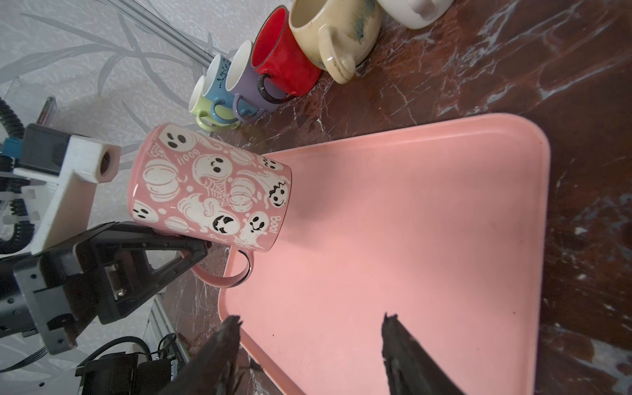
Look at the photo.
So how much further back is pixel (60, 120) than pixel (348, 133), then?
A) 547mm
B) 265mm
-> B
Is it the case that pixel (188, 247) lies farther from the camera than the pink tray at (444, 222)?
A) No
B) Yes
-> B
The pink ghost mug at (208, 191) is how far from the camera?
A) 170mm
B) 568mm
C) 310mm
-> A
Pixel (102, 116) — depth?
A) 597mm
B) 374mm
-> A
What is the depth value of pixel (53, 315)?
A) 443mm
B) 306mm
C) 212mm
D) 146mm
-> D
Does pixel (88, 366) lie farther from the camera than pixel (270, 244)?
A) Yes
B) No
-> A
